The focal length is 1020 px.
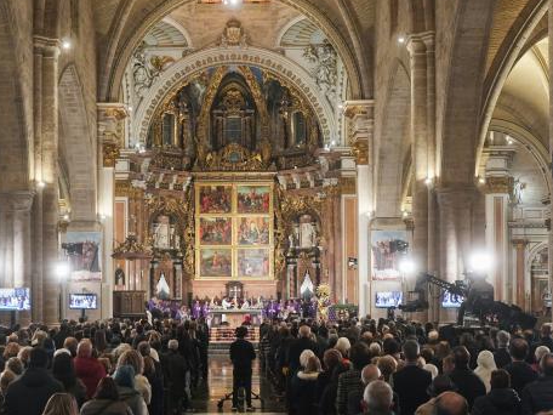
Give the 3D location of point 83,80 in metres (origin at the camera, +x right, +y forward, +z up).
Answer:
(-5.80, 30.61, 3.80)

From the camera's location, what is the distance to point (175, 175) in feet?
144

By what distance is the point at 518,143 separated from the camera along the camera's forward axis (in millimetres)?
40017

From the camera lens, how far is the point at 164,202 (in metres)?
44.0

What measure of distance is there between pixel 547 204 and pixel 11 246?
25653 mm

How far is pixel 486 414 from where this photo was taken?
660cm

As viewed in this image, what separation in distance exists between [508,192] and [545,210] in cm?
675

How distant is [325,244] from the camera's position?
42.4m

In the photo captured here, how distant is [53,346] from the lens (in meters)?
14.1

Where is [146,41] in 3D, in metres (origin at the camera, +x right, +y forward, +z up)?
(-5.24, 41.11, 6.64)

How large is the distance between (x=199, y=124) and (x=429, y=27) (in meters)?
22.4

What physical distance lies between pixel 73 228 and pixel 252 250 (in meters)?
12.9

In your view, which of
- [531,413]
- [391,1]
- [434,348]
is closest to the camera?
[531,413]

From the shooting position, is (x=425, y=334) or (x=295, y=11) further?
(x=295, y=11)

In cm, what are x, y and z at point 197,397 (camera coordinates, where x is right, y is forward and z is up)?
(-149, 1910, -356)

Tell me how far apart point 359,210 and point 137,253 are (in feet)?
26.8

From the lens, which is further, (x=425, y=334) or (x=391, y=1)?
(x=391, y=1)

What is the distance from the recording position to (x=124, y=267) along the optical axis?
40.0 m

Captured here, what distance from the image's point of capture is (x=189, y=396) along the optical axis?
59.2 ft

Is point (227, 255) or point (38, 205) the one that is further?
point (227, 255)

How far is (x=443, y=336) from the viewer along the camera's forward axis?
1543cm

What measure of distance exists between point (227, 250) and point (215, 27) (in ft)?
32.5

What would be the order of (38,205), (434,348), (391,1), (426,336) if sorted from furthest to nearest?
(391,1), (38,205), (426,336), (434,348)
